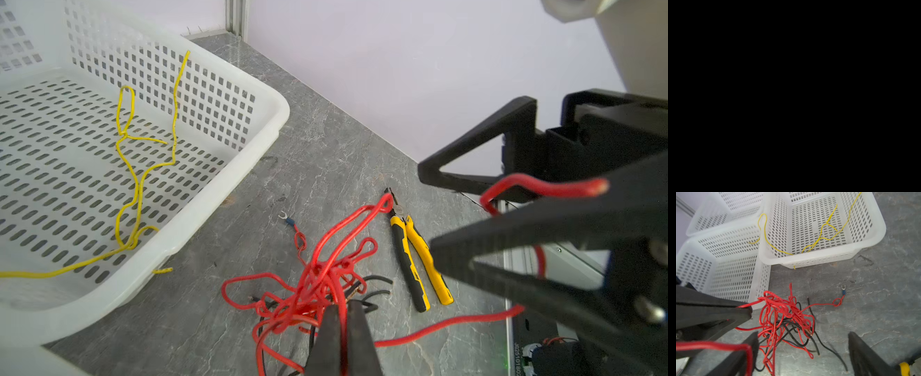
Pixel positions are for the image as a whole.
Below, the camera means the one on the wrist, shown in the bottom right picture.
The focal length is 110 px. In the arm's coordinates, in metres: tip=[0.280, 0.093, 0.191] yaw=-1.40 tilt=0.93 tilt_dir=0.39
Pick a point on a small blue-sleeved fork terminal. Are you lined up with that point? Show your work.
Small blue-sleeved fork terminal: pixel (843, 291)
Where the gripper would land if lowered vertically: (824, 332)
Offset right in the image ≈ 0.058 m
Offset up in the image ≈ 0.088 m
Image right, in the arm's axes = (cos(yaw), sin(yaw)) = (cos(-1.40), sin(-1.40)) = (0.170, -0.985)
Image up, in the arm's axes = (-sin(yaw), cos(yaw)) = (0.985, 0.170)
Move = offset right × image right + offset up × image up = 0.058 × (0.170, -0.985) + 0.088 × (0.985, 0.170) = (0.097, -0.042) m
Goal = tip + move = (0.280, 0.093) + (0.097, -0.042) = (0.377, 0.051) m
Length of the move = √(0.097² + (-0.042)²) = 0.106 m
Lined up (within 0.02 m)? 0.106 ≥ 0.02, so no
